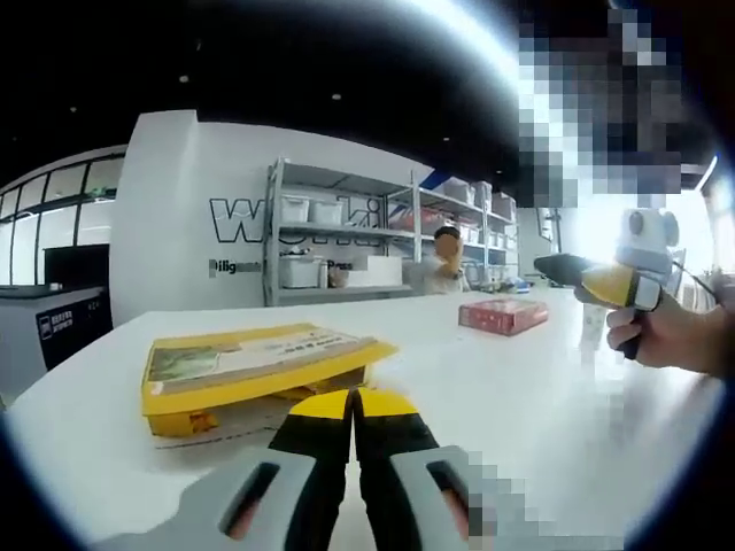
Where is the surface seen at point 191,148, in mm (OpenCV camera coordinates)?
(-1875, -1415, 1870)

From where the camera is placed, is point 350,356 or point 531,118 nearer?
point 350,356

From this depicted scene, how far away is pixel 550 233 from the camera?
176.6cm

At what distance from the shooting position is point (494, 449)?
0.453 ft

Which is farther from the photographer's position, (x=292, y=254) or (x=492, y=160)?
(x=492, y=160)

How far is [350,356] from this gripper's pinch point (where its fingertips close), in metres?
0.11

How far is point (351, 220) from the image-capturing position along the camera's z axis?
3.00 m

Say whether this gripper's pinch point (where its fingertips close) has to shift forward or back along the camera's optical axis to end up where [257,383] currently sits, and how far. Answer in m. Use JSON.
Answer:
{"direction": "forward", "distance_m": 0.037}

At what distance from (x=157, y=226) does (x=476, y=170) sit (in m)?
5.00

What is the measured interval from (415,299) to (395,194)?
7.637 ft

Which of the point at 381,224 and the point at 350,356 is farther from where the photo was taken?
the point at 381,224

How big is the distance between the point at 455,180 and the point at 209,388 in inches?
185.12

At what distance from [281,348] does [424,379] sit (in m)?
0.18

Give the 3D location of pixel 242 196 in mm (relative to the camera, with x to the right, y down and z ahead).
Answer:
(-1296, -878, 2298)

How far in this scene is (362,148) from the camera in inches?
124.38

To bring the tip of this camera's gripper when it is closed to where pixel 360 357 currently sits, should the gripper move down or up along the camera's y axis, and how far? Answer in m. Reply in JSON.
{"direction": "down", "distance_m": 0.028}

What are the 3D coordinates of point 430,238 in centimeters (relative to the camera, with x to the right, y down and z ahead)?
(82.1, -47.7, 282.0)

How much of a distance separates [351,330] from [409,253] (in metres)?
3.04

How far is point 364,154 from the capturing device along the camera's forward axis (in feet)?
10.39

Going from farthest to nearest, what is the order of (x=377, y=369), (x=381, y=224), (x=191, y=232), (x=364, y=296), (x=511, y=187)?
(x=511, y=187)
(x=381, y=224)
(x=364, y=296)
(x=191, y=232)
(x=377, y=369)

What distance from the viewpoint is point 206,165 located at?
6.607 feet

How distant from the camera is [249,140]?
2279 mm

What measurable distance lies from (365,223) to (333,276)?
3.729 ft

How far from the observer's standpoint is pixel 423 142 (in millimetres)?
3137

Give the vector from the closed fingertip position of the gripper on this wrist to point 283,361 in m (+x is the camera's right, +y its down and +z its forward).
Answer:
(-0.072, 0.028, 0.086)

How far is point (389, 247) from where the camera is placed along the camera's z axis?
3287mm

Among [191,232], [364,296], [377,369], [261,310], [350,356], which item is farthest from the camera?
[364,296]
